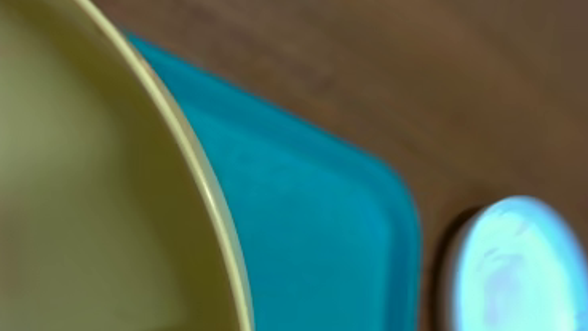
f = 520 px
Operator: What distance separates the point at (325, 162) from the camera? No need to be exact.
Robot: about 347 millimetres
Operator: depth from camera for the point at (425, 183)
No need to be exact.
Robot: about 408 millimetres
Operator: Which of the point at (358, 103) or the point at (34, 111) is the shorter distance from the camera?
Robot: the point at (34, 111)
